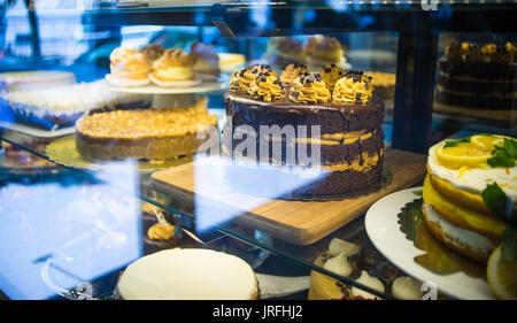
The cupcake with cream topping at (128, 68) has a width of 80 mm.
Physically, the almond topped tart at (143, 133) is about 273 mm in length.
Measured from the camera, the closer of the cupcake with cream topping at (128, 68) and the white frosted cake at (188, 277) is the white frosted cake.
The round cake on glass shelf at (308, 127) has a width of 254 mm.
